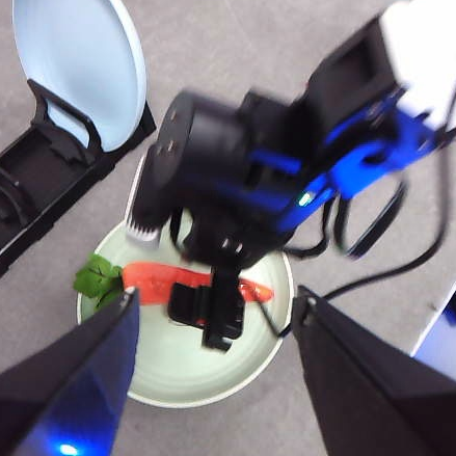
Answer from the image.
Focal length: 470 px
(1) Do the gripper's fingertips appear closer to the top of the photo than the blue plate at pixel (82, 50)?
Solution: no
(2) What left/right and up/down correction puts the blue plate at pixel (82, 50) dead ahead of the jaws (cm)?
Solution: 14.4 centimeters left, then 5.2 centimeters up
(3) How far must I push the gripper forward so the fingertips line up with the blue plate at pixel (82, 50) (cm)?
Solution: 41.8 centimeters
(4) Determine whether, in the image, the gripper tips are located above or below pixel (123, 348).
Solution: above
